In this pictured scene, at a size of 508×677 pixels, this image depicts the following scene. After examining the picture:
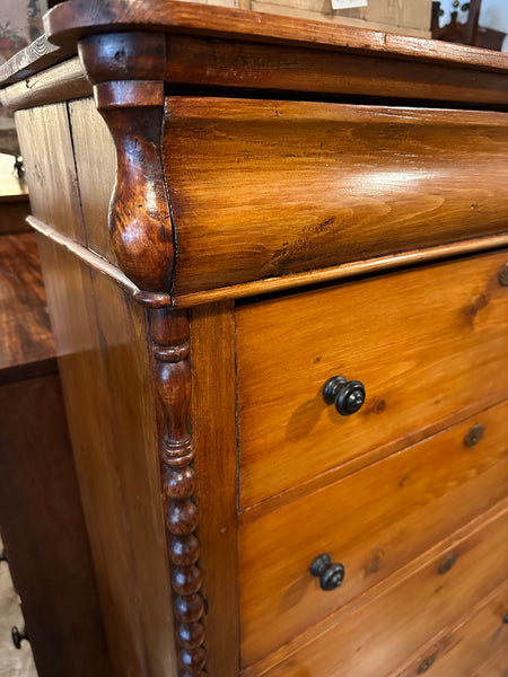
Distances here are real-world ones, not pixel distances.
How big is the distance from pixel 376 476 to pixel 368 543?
0.11 meters

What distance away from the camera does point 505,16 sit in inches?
43.5

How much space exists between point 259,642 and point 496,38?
1.23m

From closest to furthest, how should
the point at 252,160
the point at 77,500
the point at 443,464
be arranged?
1. the point at 252,160
2. the point at 443,464
3. the point at 77,500

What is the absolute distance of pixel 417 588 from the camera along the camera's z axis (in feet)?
2.61

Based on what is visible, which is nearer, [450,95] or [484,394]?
[450,95]

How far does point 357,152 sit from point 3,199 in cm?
109

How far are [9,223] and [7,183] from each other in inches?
5.6

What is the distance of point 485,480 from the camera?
2.67 ft

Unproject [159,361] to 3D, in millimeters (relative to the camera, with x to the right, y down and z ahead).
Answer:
(-75, 19, 406)

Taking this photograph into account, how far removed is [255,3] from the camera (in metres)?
0.60

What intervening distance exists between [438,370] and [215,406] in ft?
1.05

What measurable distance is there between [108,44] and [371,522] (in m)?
0.60

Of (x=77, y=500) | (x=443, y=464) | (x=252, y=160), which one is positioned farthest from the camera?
(x=77, y=500)

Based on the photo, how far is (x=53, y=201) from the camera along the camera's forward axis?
63 cm

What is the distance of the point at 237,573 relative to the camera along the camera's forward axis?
0.54 meters

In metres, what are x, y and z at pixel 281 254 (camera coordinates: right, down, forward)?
(0.02, -0.07, 0.41)

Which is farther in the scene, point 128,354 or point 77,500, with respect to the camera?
point 77,500

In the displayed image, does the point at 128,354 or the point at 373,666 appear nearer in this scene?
the point at 128,354

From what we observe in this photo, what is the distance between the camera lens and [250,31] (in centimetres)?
31

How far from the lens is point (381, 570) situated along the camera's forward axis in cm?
71

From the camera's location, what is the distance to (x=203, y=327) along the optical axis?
415 millimetres

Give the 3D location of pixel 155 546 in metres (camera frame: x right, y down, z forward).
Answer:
(-0.10, 0.21, 0.52)
